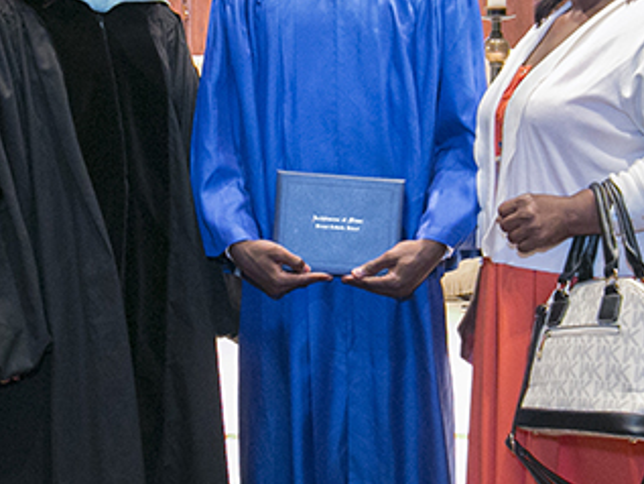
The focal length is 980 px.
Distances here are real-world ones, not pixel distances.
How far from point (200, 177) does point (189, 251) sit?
17 cm

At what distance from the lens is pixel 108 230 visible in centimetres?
212

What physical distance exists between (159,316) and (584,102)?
1.03 meters

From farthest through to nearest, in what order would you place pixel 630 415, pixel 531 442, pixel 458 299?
pixel 458 299 > pixel 531 442 > pixel 630 415

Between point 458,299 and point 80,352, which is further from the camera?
point 458,299

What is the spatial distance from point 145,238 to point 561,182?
0.91 metres

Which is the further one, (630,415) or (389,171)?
(389,171)

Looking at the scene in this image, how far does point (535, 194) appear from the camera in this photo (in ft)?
5.99

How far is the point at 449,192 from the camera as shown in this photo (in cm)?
209

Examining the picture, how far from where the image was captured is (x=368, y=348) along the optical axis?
2.13 metres

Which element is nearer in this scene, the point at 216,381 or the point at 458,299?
the point at 216,381

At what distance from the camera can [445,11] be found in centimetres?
213

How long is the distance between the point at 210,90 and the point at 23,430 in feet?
2.67

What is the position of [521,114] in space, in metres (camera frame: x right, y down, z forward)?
(0.38, -0.25, 1.88)

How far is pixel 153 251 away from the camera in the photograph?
2.19 meters

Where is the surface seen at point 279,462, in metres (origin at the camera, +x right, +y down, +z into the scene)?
(-0.09, 0.47, 2.16)

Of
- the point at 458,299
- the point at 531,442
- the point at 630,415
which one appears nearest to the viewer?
the point at 630,415

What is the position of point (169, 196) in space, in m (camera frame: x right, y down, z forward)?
(-0.34, -0.10, 2.19)

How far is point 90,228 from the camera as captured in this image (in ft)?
6.73

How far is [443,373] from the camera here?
85.9 inches

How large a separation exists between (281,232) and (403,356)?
0.39 m

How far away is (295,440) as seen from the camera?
84.5 inches

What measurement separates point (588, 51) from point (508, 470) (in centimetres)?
82
